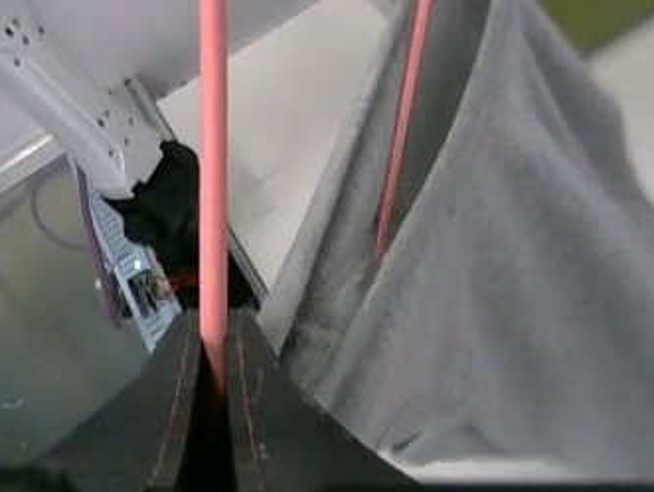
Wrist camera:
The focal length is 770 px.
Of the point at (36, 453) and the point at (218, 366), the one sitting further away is the point at (36, 453).
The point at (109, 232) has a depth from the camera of 844 millimetres.
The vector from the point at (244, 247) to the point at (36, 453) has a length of 286 millimetres.
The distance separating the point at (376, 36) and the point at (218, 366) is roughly 832 millimetres.
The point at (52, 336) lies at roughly 789 millimetres from the camera.
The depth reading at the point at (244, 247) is 785 millimetres.
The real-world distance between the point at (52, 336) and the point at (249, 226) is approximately 241 millimetres.
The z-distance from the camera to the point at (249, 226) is 799 millimetres.
